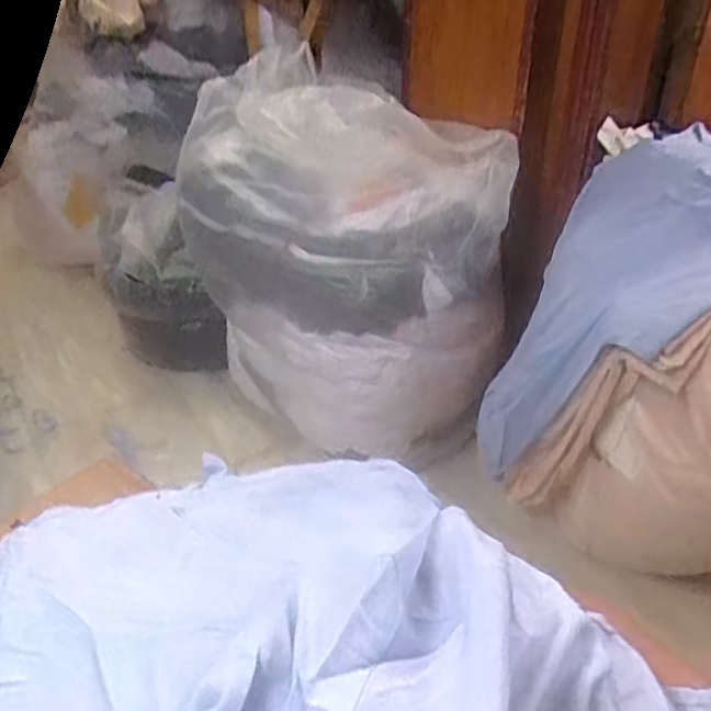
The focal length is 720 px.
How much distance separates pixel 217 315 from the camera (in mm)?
1431

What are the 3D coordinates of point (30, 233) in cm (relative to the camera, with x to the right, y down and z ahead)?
(-85.9, -32.3, 189.7)

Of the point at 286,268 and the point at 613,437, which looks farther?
the point at 286,268

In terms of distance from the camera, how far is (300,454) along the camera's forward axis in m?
1.34

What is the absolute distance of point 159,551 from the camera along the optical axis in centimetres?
40.3

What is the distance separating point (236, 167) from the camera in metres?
1.16

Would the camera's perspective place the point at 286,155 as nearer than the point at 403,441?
Yes

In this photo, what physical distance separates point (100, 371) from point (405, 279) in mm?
809

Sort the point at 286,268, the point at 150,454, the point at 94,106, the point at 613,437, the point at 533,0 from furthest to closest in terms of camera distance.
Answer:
1. the point at 94,106
2. the point at 150,454
3. the point at 286,268
4. the point at 613,437
5. the point at 533,0

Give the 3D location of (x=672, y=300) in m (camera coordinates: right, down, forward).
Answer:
(0.419, -0.073, 0.951)

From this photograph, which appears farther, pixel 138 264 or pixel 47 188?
pixel 47 188

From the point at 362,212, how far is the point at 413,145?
129 mm

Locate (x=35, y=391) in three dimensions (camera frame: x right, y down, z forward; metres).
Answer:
(-0.674, 0.075, 1.513)

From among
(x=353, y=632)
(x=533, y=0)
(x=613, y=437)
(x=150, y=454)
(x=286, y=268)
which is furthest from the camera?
(x=150, y=454)

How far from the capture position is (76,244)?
1.85 m

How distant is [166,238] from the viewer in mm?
1465

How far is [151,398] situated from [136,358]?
0.420ft

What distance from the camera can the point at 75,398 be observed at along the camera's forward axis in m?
1.50

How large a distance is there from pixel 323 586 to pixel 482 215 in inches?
33.24

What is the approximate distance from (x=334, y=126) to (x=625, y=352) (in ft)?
1.71

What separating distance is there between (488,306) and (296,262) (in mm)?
356

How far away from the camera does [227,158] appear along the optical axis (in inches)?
45.57

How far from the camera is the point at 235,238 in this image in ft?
3.91
